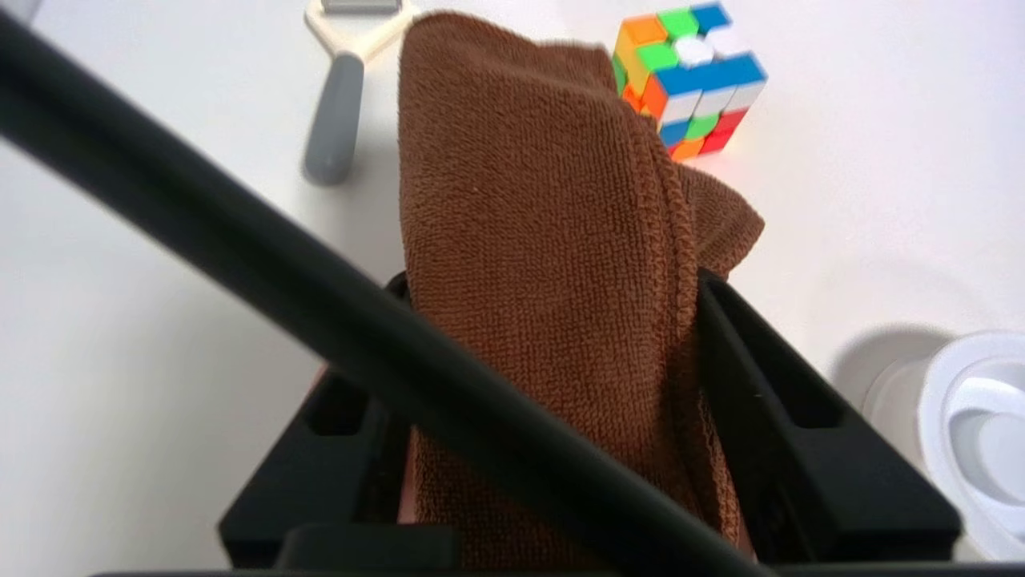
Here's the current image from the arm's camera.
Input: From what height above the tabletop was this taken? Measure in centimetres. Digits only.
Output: 24.4
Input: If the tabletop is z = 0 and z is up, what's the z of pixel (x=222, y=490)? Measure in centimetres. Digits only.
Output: 0.0
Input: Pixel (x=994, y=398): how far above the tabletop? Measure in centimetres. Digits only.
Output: 1.7
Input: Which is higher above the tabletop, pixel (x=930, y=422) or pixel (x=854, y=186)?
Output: pixel (x=930, y=422)
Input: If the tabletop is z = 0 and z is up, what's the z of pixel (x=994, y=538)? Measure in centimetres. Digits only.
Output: 3.3
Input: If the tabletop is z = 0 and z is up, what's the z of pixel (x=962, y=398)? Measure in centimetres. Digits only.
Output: 1.9
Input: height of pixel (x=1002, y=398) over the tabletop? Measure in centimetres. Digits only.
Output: 1.6
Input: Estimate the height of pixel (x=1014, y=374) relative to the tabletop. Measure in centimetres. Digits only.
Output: 2.6
